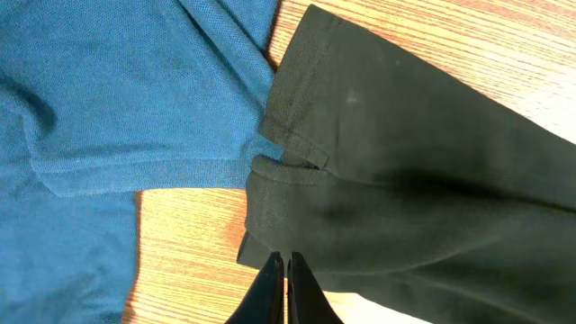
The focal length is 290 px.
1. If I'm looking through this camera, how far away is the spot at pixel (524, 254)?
21.7 centimetres
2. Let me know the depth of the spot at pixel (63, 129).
17.3 centimetres
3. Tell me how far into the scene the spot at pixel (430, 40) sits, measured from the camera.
17.0 centimetres
